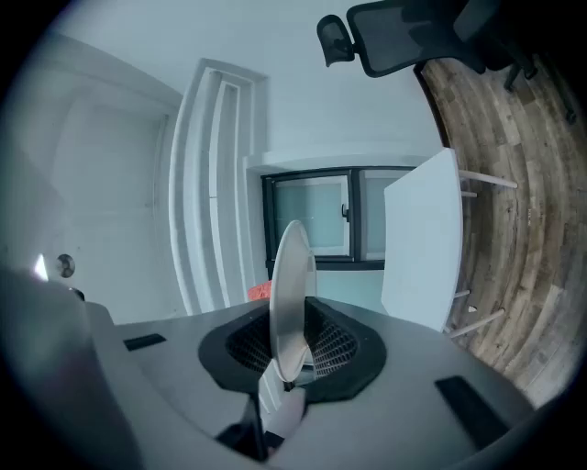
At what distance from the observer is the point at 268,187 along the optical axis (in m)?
1.29

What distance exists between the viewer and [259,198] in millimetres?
1267

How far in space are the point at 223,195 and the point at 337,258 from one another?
117.7 cm

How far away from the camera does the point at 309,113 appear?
2.896ft

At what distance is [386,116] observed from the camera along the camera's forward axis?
2.400ft

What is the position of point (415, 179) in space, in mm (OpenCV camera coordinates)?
(502, -218, 443)

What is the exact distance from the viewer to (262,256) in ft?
4.39

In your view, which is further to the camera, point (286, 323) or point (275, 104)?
point (275, 104)

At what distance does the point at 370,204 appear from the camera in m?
1.17

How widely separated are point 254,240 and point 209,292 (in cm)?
55.9

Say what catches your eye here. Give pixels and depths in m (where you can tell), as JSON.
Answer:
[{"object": "wedge", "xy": [261, 291], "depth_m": 0.132}, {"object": "plate", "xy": [292, 295]}]

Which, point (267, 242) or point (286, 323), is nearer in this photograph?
point (286, 323)

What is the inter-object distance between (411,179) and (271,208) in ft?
3.67

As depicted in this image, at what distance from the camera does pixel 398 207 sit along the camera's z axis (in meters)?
0.63

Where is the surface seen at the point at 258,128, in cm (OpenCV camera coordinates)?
(-31.3, -89.9, 100.8)

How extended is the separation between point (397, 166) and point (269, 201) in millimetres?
1248

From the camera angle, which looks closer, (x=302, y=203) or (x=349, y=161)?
(x=349, y=161)

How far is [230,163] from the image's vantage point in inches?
43.93
